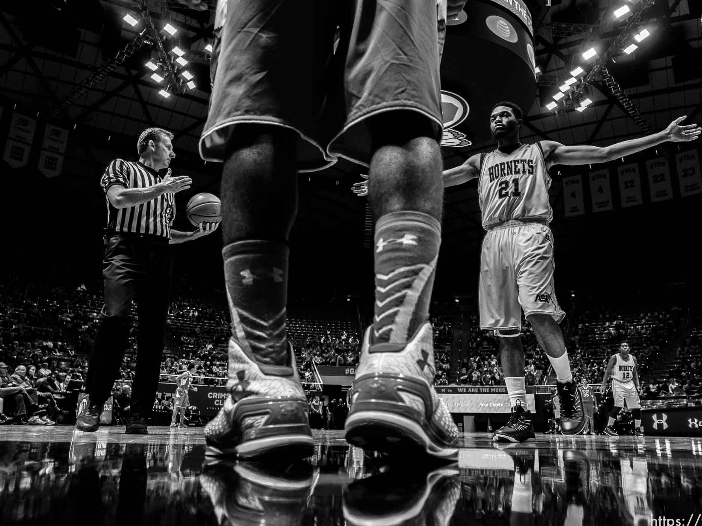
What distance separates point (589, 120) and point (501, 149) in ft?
39.3

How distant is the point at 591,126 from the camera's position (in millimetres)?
13929

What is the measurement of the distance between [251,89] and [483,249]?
97.5 inches

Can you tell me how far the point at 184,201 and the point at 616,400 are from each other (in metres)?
15.2

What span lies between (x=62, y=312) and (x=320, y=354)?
24.6 feet

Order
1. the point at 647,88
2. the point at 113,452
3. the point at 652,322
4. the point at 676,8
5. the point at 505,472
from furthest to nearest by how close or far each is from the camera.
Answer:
the point at 652,322
the point at 647,88
the point at 676,8
the point at 113,452
the point at 505,472

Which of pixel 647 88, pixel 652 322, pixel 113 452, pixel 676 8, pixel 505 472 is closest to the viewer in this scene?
pixel 505 472

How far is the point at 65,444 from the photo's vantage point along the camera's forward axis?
4.01 feet

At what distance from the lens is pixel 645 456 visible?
1.19m

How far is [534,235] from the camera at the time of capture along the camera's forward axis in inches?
121

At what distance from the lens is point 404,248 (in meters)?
0.85

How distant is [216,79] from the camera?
105 cm

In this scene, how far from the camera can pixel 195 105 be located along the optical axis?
546 inches

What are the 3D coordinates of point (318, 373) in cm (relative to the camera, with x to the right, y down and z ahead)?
(-80, 274, 1381)

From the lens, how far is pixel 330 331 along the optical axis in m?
20.7

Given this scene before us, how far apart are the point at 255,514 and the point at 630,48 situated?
11709 millimetres

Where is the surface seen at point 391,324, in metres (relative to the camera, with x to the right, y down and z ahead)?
(0.06, 0.09, 0.83)

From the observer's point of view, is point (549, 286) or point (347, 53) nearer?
point (347, 53)

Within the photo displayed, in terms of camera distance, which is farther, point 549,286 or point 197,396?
point 197,396

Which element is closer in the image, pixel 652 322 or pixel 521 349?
pixel 521 349

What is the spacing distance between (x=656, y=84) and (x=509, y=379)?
40.2 feet

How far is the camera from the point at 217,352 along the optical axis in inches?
667

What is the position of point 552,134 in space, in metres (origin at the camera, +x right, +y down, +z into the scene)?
(5.31, -3.38, 14.49)
